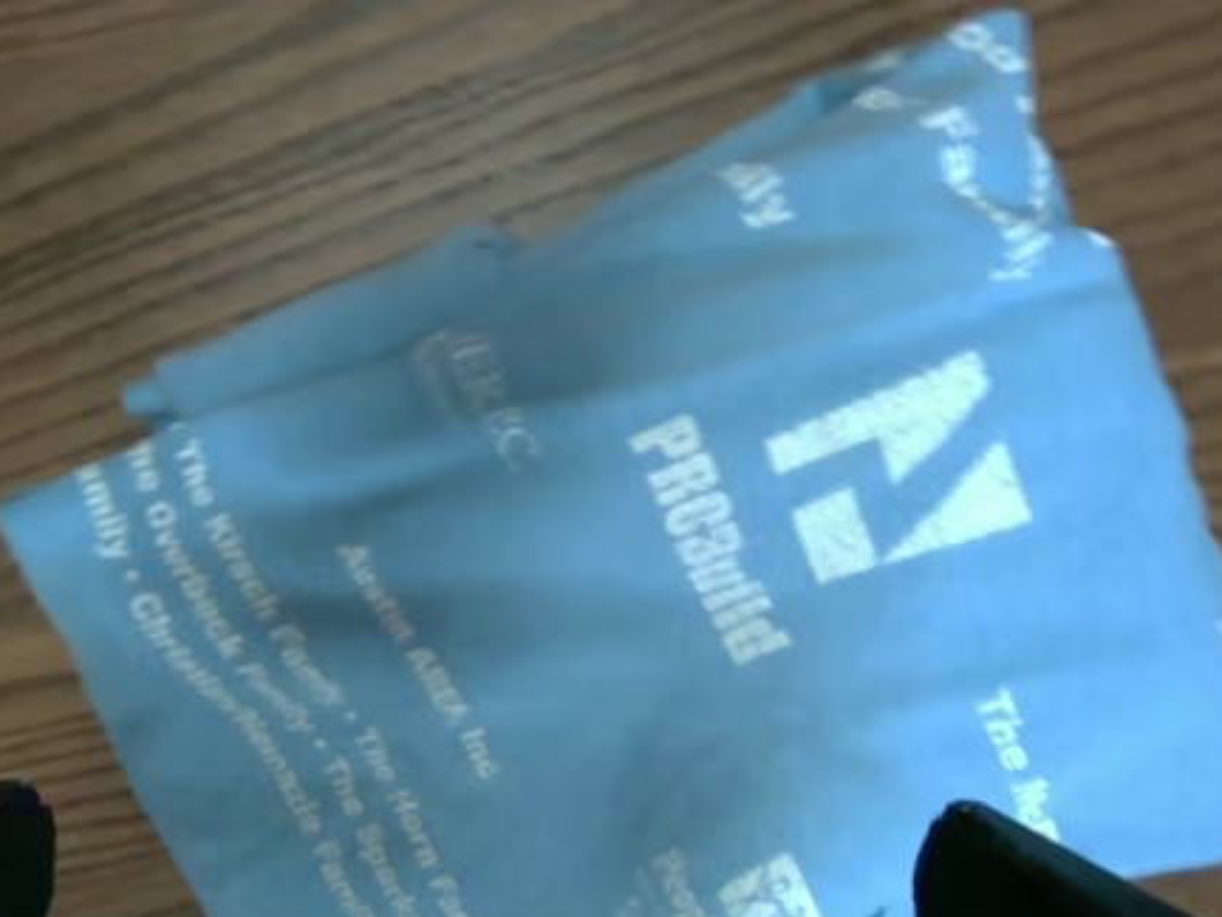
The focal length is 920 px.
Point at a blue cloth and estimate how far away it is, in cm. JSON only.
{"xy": [643, 553], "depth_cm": 17.2}
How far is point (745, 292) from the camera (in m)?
0.165
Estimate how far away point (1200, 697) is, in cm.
18.1
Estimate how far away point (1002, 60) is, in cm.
16.5
